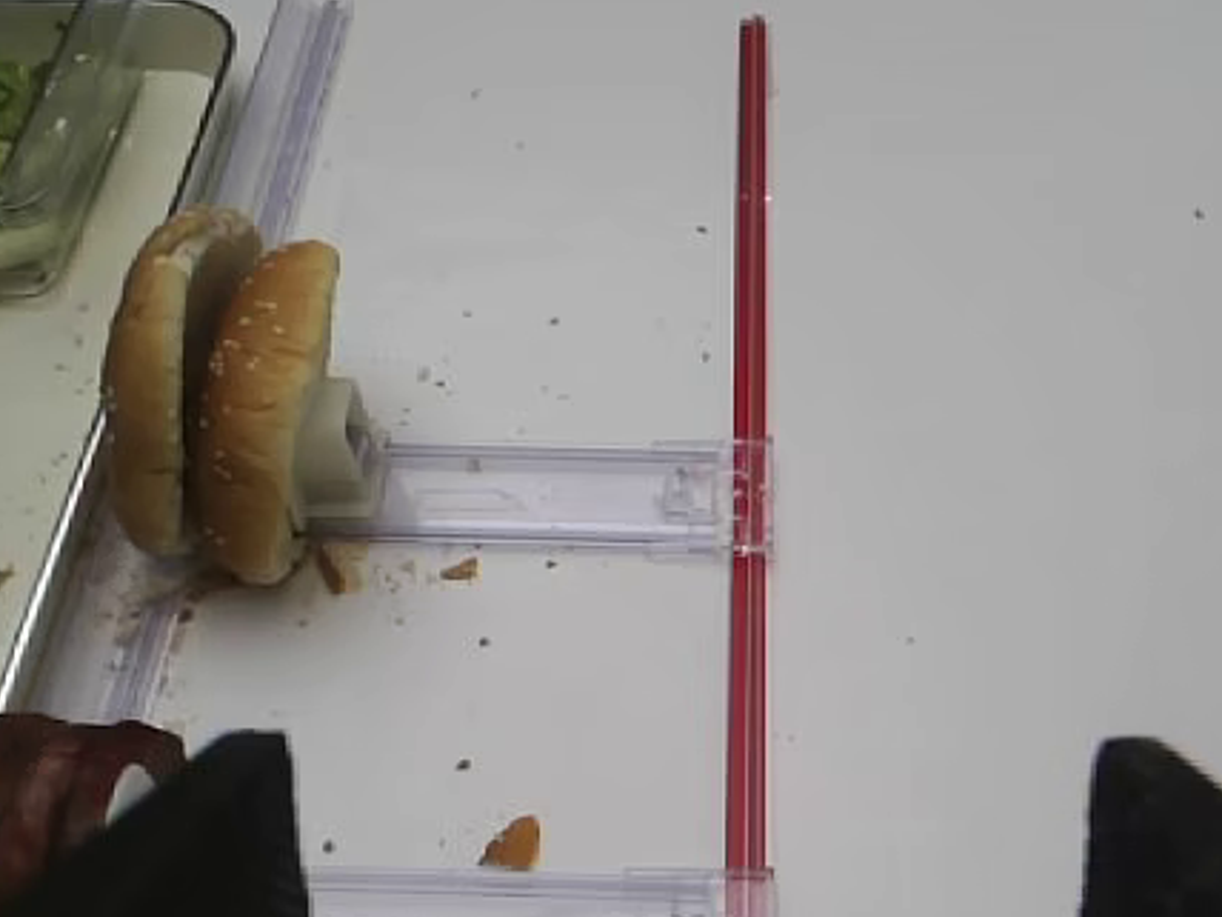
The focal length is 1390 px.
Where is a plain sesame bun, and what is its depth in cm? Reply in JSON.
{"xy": [195, 258], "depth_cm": 34.5}
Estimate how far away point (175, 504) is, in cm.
34.6
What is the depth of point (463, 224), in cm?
48.1
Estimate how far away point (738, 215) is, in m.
0.485
